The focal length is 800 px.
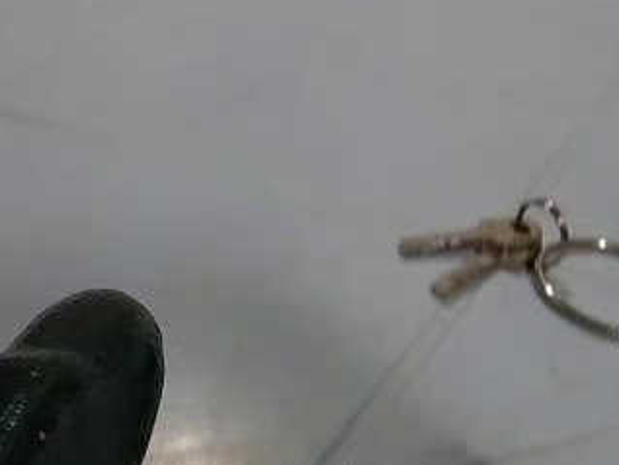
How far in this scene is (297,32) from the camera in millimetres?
360

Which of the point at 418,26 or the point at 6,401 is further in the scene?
the point at 418,26

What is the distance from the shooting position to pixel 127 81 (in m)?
0.299

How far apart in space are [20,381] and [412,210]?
6.84 inches

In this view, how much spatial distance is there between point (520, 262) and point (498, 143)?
0.251 feet

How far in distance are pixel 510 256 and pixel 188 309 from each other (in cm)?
9.0

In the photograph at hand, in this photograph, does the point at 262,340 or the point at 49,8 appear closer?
the point at 262,340

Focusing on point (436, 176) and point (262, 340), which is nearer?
point (262, 340)

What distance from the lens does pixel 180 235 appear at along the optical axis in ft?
0.707

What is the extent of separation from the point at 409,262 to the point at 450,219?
27 mm

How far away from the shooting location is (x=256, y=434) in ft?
0.519

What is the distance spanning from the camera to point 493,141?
282 mm

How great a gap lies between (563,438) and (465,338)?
3.5 cm

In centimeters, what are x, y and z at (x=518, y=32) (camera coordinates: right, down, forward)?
(10.3, -9.9, 39.0)

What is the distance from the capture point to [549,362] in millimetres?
184

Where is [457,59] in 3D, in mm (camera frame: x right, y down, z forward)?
(66, -76, 350)

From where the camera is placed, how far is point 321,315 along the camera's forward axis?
19.1 centimetres

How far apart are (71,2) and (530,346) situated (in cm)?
27.3

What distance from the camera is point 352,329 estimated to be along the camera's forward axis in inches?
7.40

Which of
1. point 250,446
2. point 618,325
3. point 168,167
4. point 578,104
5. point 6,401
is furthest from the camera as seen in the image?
point 578,104

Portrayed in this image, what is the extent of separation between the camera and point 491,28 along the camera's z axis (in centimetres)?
39.2

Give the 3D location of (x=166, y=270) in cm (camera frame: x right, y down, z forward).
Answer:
(-3.6, 1.0, 20.2)

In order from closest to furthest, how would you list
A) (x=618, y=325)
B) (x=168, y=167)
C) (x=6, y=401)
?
(x=6, y=401)
(x=618, y=325)
(x=168, y=167)
